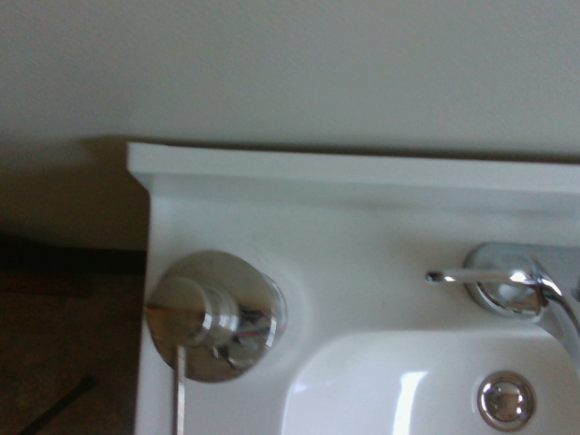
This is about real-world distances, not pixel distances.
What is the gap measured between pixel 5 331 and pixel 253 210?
1077 mm

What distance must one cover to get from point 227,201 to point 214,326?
7.54 inches

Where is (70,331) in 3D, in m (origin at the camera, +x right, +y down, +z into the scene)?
(-0.484, 0.252, 1.265)

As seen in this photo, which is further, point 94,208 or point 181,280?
point 94,208

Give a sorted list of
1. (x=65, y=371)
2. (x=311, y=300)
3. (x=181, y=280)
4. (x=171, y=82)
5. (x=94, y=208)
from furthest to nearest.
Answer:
(x=65, y=371)
(x=94, y=208)
(x=311, y=300)
(x=171, y=82)
(x=181, y=280)

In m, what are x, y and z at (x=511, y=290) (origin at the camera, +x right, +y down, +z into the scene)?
(0.150, 0.050, 0.389)

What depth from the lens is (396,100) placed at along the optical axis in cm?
30.1

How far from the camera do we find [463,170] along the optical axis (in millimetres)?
357

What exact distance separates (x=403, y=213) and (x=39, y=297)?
1.090 m

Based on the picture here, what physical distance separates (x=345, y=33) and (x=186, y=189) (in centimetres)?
19.4

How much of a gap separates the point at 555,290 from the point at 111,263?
103.5 centimetres

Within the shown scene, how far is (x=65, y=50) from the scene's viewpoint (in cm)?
26.8

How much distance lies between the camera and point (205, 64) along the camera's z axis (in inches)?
10.73

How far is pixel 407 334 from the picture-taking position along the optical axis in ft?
1.357

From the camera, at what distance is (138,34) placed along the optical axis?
0.249 m

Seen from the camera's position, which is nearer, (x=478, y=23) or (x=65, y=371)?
(x=478, y=23)

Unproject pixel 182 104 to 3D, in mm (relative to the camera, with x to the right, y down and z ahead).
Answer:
(-60, -64, 321)

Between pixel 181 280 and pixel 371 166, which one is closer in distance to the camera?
pixel 181 280

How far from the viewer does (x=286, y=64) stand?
0.880 feet

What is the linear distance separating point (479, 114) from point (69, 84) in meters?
0.223

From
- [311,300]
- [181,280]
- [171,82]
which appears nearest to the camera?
[181,280]

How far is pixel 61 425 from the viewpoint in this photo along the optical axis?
1.234 metres

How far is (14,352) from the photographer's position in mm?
1265
